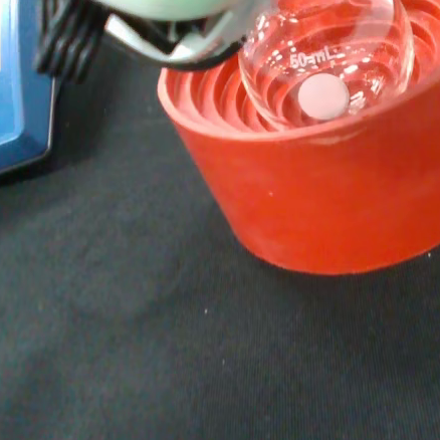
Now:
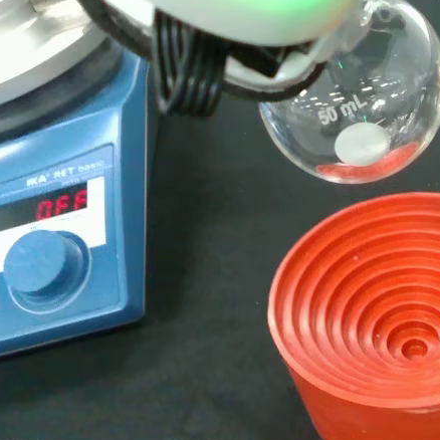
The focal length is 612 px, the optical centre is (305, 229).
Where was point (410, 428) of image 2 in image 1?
[322, 173]
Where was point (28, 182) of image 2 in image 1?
out of view
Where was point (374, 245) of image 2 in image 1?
hidden
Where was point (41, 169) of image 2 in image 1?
out of view
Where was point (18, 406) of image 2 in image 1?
out of view
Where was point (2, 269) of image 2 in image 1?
out of view
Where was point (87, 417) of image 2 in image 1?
out of view
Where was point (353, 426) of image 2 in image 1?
[258, 189]
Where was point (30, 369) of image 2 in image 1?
out of view
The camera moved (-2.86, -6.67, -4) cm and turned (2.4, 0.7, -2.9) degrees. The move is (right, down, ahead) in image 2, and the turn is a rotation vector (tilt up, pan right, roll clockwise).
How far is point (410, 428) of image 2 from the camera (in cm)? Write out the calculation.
Same point in image 1: (322, 173)
Lens distortion: small
Without the rotation = (322, 173) rotated by (-2.4, -0.7, 2.9) degrees = (317, 200)
Parallax in y = 200 - 428 = -228 px
Pixels from centre = 200 - 229 = -29 px
Depth = (focal length · move down - pixels from centre · move ahead) / parallax = (612 · (-6.67) - (-29) · (-4)) / (-228) = (-4082.04 - 116) / (-228) = -4198.04 / (-228) = 18.4 cm
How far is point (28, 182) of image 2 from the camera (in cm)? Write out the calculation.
Same point in image 1: out of view, so can't triangulate
Estimated depth ≈ 31.8 cm
